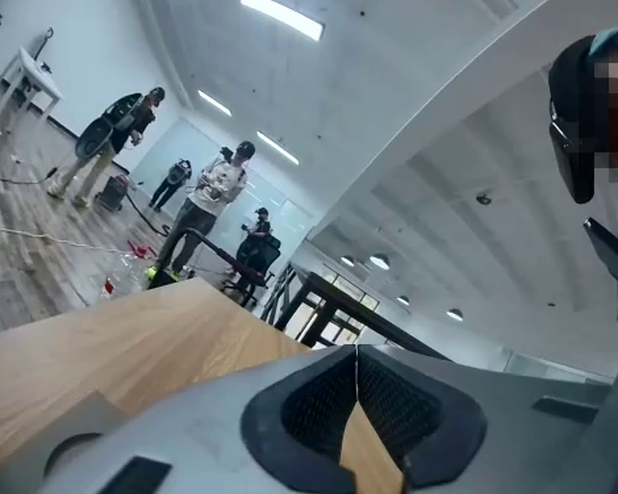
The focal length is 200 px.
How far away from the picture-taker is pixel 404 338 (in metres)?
0.865

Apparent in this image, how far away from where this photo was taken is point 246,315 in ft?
2.201

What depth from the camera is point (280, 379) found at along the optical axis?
2.78 inches

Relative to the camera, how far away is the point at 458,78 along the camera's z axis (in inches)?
24.66

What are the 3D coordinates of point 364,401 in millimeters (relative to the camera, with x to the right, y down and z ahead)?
(28, 87, 91)

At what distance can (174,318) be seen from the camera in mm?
388

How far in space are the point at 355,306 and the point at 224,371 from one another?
655 millimetres

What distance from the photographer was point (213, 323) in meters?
0.484

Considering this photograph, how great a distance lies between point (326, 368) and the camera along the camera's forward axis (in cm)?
8.0

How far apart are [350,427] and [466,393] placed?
19.66 inches

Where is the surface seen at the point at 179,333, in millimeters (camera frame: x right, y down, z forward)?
(-264, 168, 359)

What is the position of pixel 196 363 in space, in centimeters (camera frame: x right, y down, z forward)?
(-20.8, 20.3, 31.3)

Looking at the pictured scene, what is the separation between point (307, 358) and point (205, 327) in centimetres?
45.2

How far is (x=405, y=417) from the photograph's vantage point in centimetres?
5.8

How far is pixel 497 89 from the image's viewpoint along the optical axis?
0.535 m
